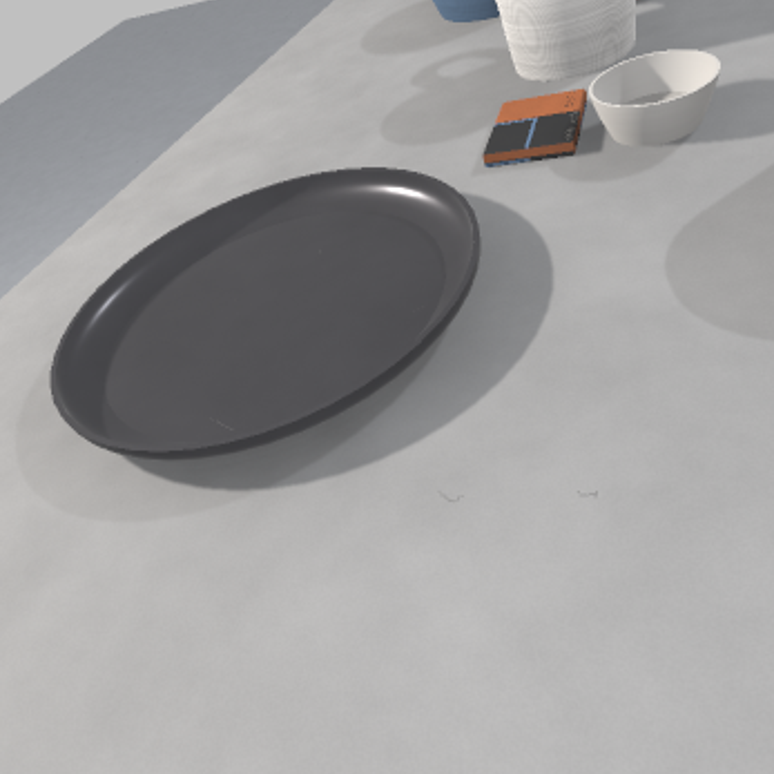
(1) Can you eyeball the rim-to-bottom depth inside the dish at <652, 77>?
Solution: 1.6 cm
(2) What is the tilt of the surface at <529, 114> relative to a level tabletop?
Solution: 0 degrees
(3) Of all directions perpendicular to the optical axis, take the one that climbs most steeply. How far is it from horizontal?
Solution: 51 degrees
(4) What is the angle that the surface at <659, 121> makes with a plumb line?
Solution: 19 degrees
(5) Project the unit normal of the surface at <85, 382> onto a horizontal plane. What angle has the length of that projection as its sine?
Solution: 28 degrees
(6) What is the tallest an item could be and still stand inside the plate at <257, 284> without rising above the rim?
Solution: 1.3 cm
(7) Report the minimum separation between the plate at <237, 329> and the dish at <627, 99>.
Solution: 7.0 cm
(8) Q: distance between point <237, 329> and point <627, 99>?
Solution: 20.1 cm
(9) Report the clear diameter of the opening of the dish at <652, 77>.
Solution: 4.9 cm
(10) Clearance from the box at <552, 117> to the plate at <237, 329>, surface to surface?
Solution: 3.4 cm
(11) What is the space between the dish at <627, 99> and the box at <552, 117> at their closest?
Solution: 1.0 cm
